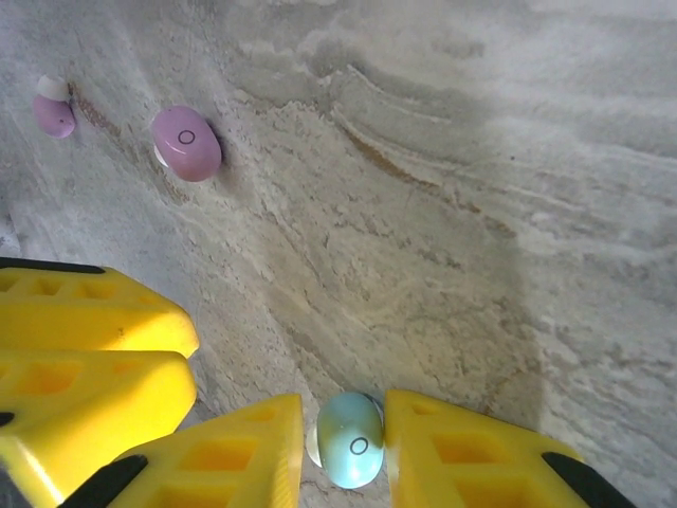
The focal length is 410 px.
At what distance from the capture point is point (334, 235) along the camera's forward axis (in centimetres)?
9.3

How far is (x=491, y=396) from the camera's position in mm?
75

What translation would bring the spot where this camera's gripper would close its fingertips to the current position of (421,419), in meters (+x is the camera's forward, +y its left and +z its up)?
(-0.018, -0.014, 0.005)

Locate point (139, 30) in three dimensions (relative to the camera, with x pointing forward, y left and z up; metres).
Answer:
(0.132, 0.065, 0.072)

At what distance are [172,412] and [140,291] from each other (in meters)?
0.04

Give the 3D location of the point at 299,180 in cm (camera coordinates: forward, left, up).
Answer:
(9.6, 0.9, 1.7)

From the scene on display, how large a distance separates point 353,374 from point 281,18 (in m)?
0.08

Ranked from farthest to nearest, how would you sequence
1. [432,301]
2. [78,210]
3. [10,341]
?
[78,210]
[10,341]
[432,301]

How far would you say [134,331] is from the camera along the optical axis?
4.59 inches

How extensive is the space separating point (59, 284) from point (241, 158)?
0.217 ft

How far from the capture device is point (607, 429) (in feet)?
0.20

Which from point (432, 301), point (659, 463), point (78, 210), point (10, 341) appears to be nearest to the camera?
point (659, 463)

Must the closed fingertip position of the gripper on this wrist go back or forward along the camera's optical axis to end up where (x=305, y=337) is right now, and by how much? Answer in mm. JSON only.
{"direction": "forward", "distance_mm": 18}

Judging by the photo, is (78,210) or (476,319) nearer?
(476,319)

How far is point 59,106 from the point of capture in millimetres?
194

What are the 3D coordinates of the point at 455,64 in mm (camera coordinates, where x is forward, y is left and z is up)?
(64, -18, 30)

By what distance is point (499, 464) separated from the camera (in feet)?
0.20

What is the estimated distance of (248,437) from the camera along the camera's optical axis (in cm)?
7.1

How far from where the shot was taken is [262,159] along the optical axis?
10.4 cm

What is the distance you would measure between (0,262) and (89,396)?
2.71 inches

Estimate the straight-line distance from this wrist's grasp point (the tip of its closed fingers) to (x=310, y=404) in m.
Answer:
0.03

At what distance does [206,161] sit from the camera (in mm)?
109

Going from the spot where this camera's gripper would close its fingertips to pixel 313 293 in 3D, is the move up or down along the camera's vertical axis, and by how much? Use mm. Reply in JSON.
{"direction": "up", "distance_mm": 26}

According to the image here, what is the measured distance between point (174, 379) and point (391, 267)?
0.06 metres

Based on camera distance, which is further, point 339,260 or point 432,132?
point 339,260

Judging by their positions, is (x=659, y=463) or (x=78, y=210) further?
(x=78, y=210)
